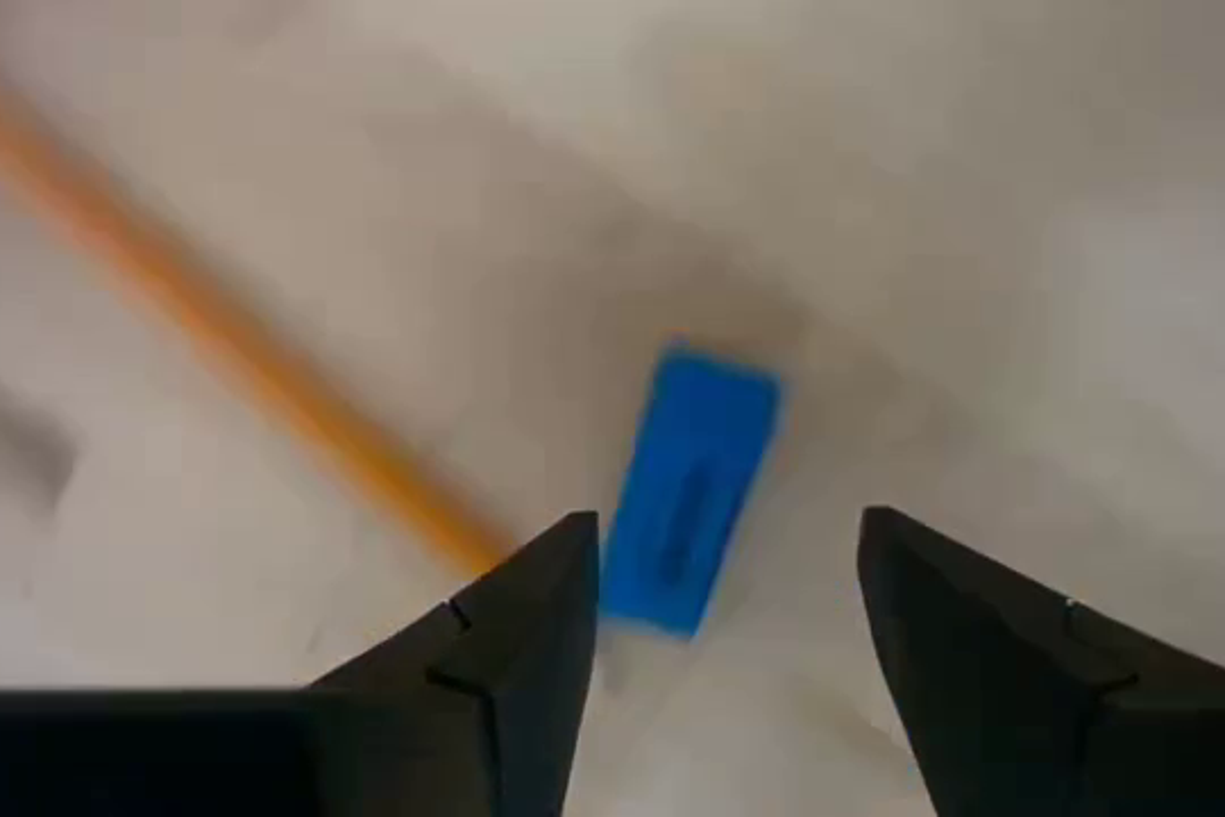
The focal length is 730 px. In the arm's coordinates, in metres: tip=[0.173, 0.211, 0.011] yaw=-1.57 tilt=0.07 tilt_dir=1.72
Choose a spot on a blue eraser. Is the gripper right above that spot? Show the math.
Blue eraser: at (693, 482)
Spot straight below the gripper: (726, 468)
Gap right in the picture ≈ -0.005 m
Gap up in the picture ≈ -0.003 m
Picture right, in the arm's axes = (cos(yaw), sin(yaw)) = (cos(-1.57), sin(-1.57)) = (0.001, -1.000)
Picture up, in the arm's axes = (-sin(yaw), cos(yaw)) = (1.000, 0.001)
Move = gap right × picture right + gap up × picture up = -0.005 × (0.001, -1.000) + (-0.003) × (1.000, 0.001) = (-0.003, 0.005) m
Target = tip + move = (0.173, 0.211) + (-0.003, 0.005) = (0.170, 0.216) m
Length of the move = √((-0.003)² + 0.005²) = 0.006 m
Lined up (within 0.02 m)? 0.006 < 0.02, so yes
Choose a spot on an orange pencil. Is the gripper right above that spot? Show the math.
Orange pencil: at (203, 321)
Spot straight below the gripper: (726, 468)
Gap right in the picture ≈ -0.096 m
Gap up in the picture ≈ 0.024 m
Picture right, in the arm's axes = (cos(yaw), sin(yaw)) = (cos(-1.57), sin(-1.57)) = (0.001, -1.000)
Picture up, in the arm's axes = (-sin(yaw), cos(yaw)) = (1.000, 0.001)
Move = gap right × picture right + gap up × picture up = -0.096 × (0.001, -1.000) + 0.024 × (1.000, 0.001) = (0.024, 0.096) m
Target = tip + move = (0.173, 0.211) + (0.024, 0.096) = (0.197, 0.307) m
Length of the move = √(0.024² + 0.096²) = 0.099 m
Lined up (within 0.02 m)? 0.099 ≥ 0.02, so no
